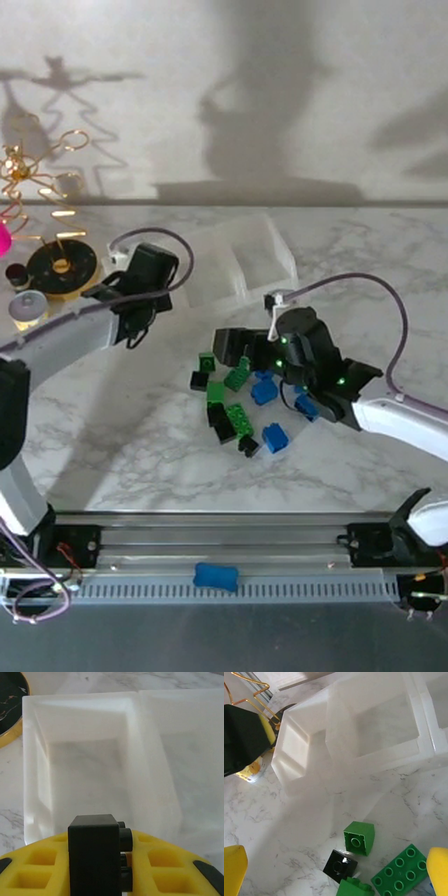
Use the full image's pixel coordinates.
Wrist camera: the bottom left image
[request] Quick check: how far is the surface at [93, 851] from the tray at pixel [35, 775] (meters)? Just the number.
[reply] 0.114
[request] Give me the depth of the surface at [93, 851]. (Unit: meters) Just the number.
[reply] 0.067
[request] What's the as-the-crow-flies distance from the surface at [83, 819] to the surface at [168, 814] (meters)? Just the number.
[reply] 0.103
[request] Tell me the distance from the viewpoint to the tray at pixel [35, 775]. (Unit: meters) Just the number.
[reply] 0.158
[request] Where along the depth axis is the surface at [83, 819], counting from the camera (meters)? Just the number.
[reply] 0.079
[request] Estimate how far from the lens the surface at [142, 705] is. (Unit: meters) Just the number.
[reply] 0.195
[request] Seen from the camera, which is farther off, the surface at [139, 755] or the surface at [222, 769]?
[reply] surface at [222, 769]
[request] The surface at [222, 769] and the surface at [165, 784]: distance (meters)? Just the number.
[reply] 0.156
